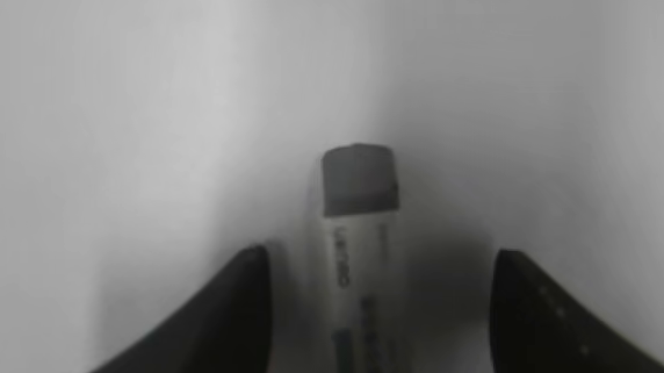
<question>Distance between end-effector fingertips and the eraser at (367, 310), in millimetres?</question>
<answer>approximately 5 millimetres</answer>
